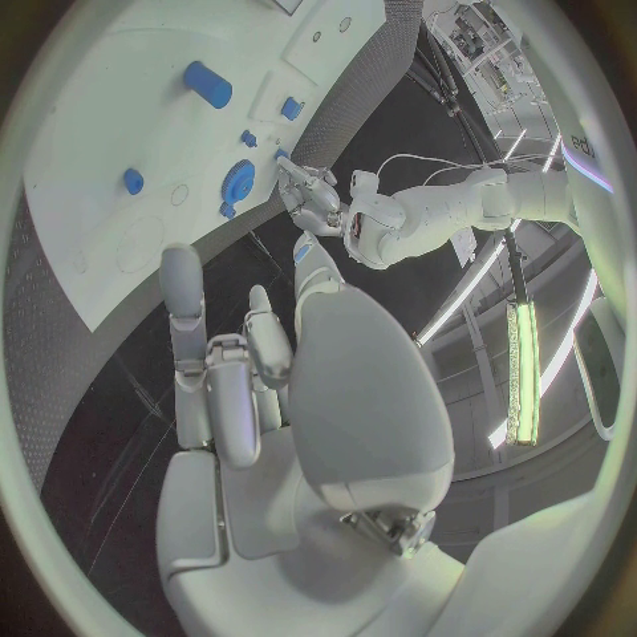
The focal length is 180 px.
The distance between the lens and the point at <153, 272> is 19.0 cm.
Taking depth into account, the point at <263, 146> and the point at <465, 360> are 312.0 cm apart.
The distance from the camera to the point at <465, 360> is 210.2 cm.
